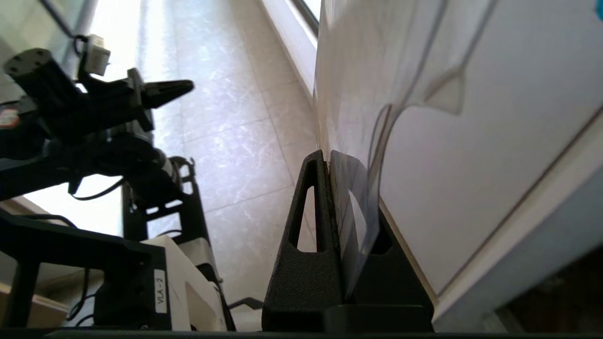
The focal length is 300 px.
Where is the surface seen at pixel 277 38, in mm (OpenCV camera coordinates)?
(-230, -1103, 2570)

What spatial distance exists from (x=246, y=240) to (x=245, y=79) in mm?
1289

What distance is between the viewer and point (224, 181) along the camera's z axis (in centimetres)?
177.1

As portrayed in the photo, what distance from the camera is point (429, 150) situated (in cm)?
83.4

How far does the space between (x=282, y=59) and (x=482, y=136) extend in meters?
2.047

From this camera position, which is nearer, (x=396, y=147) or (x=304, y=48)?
(x=396, y=147)

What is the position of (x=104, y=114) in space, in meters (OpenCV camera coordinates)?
(-0.301, -0.084, 0.458)

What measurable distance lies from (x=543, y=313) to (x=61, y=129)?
0.698m

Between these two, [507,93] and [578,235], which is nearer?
[578,235]

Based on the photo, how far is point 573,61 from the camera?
15.95 inches

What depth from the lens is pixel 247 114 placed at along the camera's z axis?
209.3 centimetres

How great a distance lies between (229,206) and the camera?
5.466ft

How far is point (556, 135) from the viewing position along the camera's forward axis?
18.16 inches

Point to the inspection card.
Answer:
(358, 94)

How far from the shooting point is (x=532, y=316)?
0.384 metres

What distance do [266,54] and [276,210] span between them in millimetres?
1428

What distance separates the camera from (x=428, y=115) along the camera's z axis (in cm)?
78.9

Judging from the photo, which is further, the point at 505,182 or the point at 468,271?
the point at 468,271
